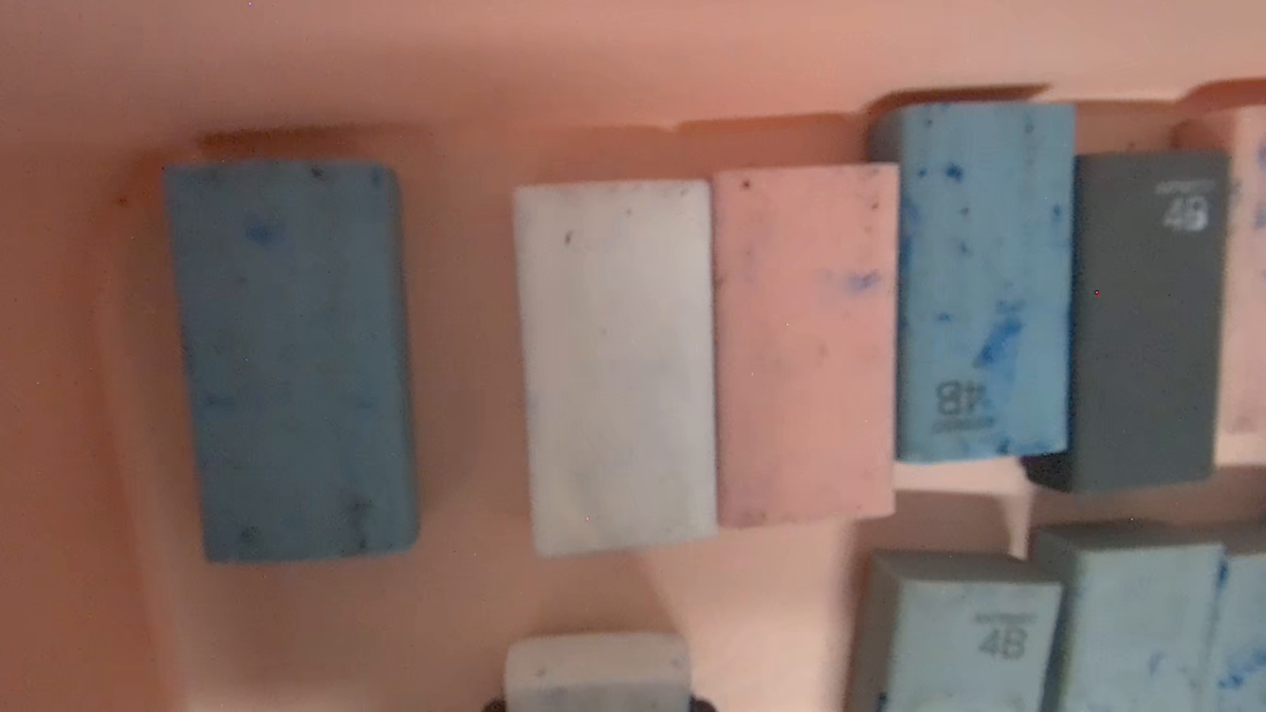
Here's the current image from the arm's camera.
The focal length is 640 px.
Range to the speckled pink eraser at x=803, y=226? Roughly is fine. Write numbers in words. Three inches.
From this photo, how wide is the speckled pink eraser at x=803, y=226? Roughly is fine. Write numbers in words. One inch.
